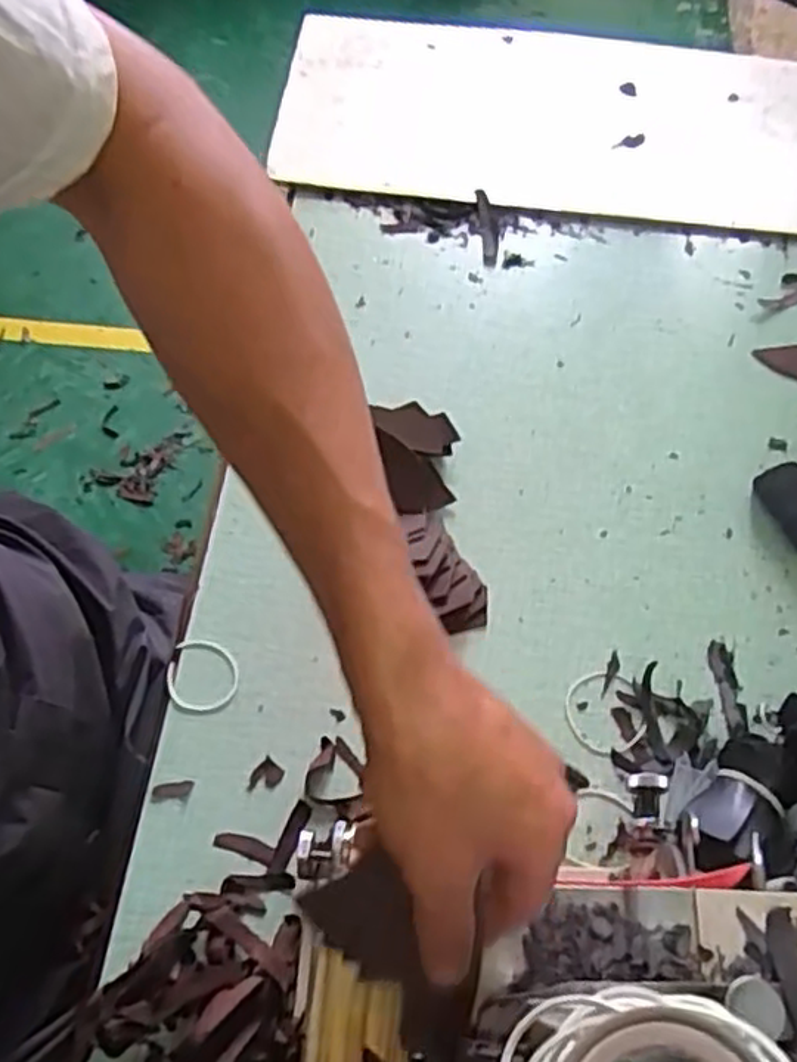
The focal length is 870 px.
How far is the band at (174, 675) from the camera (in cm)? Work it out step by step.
Edges: (200, 639), (200, 716)
True span ≈ 4.8 cm
Span in pixels = 716 - 639 = 77 px
Depth = focal length · true span / span in pixels = 870 · 4.8 / 77 = 54.2 cm
